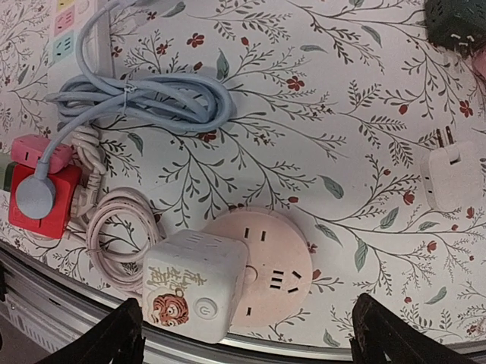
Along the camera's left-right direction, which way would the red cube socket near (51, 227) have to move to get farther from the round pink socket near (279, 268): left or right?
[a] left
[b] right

a

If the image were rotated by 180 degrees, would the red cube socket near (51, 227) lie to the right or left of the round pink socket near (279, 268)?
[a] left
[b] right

b

